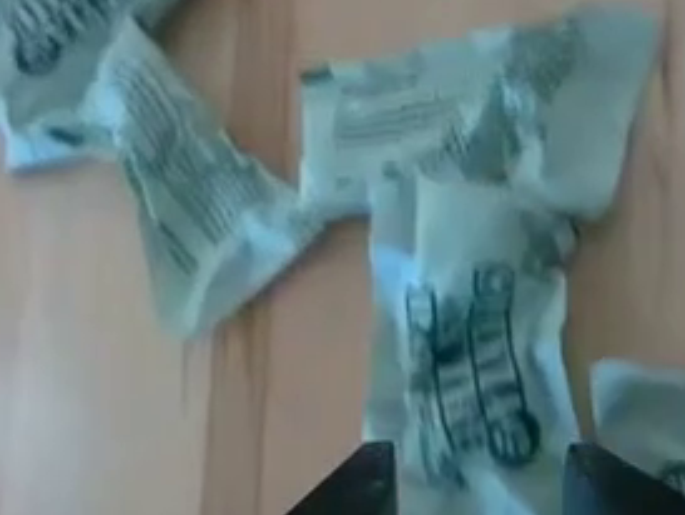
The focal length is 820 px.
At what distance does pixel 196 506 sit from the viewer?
0.133 meters

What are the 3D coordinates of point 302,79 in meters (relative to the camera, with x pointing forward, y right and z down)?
(0.139, -0.006, -0.029)

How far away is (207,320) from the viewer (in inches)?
5.40

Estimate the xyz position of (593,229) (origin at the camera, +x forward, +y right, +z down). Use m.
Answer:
(0.116, 0.037, -0.004)

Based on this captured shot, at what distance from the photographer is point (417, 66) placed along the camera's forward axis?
131 mm

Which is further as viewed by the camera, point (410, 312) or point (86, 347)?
point (86, 347)

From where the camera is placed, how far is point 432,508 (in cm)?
11.1

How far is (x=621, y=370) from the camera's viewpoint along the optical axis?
0.341 feet

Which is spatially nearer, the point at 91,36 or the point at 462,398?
the point at 462,398

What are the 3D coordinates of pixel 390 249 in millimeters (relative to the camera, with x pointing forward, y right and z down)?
(123, 7, -1)

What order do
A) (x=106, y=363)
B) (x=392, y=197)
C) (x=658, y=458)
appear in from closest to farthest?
1. (x=658, y=458)
2. (x=392, y=197)
3. (x=106, y=363)

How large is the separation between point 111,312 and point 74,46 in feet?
0.156

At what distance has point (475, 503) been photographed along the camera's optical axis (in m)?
0.109

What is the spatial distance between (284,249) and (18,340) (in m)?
0.060

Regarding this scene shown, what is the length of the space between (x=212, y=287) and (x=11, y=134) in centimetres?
5.4

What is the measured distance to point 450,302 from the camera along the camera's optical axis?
11.5 centimetres

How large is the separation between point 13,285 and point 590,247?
4.33 inches

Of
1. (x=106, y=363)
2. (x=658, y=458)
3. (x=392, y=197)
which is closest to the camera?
(x=658, y=458)

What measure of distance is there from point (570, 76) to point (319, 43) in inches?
1.84

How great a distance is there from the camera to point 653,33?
0.120 m

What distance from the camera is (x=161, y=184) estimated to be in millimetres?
140

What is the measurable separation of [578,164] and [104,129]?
3.25 inches
